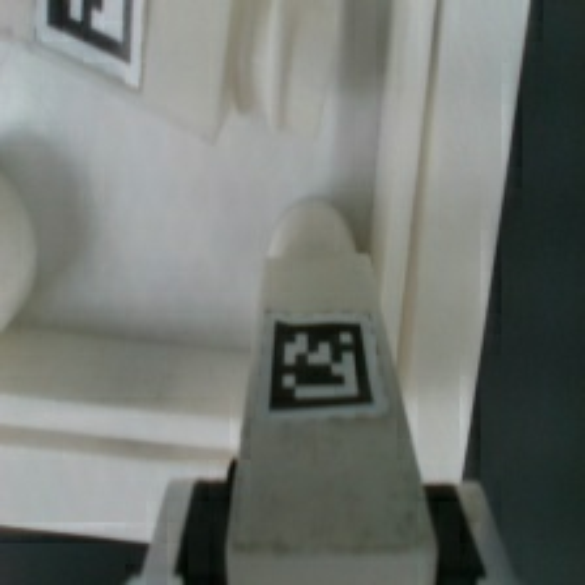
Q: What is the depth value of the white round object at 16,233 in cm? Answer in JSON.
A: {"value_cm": 13.7}
